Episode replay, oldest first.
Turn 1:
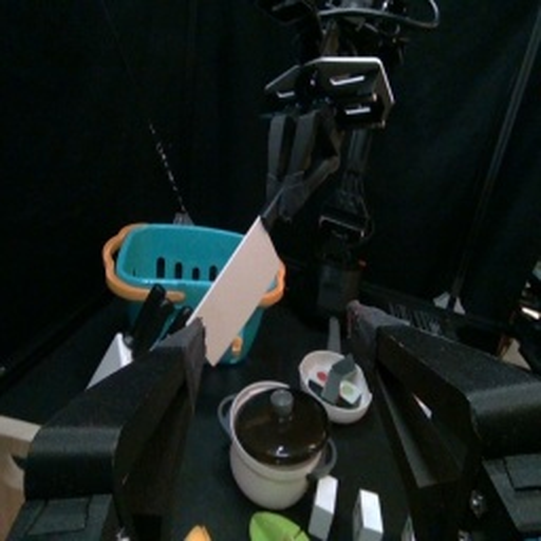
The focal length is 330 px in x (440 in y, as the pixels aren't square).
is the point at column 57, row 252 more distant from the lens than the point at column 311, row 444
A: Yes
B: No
A
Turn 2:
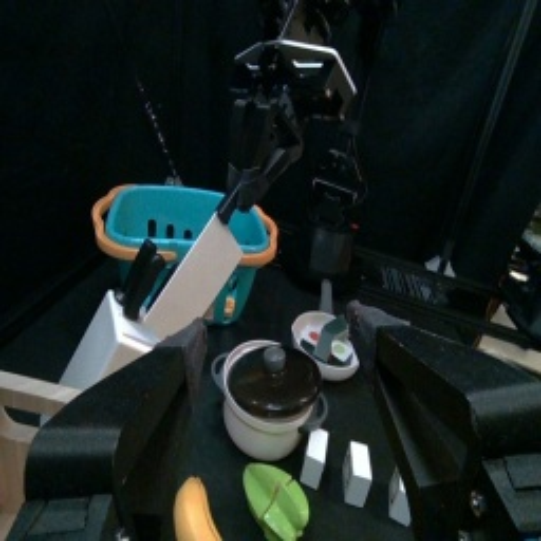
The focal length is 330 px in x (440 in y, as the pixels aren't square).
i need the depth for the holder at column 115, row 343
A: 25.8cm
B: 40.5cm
A
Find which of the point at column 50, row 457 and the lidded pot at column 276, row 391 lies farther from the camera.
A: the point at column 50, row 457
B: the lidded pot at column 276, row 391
B
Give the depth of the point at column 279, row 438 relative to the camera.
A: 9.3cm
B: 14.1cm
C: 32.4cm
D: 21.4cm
C
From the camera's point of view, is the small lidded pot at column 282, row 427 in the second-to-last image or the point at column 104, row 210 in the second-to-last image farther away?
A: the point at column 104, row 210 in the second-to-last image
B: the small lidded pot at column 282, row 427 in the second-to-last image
A
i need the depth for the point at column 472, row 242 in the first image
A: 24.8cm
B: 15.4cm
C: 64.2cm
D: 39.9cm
C
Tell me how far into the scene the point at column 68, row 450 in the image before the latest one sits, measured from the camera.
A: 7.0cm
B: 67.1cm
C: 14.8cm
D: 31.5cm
A
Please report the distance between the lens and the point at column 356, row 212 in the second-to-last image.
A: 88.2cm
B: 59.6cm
B
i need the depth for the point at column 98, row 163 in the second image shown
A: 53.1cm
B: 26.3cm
A
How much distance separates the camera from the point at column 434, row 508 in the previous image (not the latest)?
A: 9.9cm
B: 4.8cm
A
